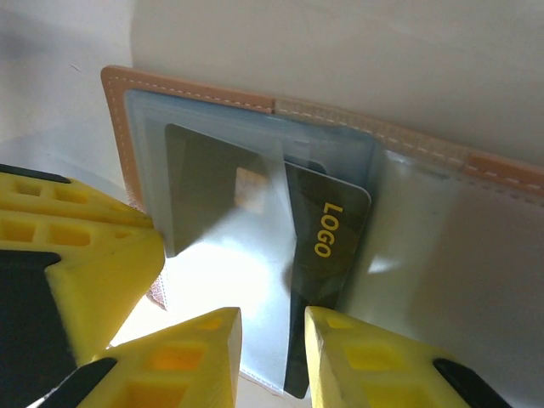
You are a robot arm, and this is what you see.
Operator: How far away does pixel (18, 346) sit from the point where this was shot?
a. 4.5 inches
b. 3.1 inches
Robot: b.
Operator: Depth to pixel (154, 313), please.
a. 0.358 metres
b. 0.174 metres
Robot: b.
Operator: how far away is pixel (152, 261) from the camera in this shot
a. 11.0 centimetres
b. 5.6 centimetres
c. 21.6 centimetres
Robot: a.
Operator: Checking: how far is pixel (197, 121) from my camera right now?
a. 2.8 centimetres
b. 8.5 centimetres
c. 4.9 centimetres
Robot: b.
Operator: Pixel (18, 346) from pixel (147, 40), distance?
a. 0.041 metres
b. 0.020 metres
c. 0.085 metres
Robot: c.
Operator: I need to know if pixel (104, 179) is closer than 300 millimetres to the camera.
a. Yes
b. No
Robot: a.
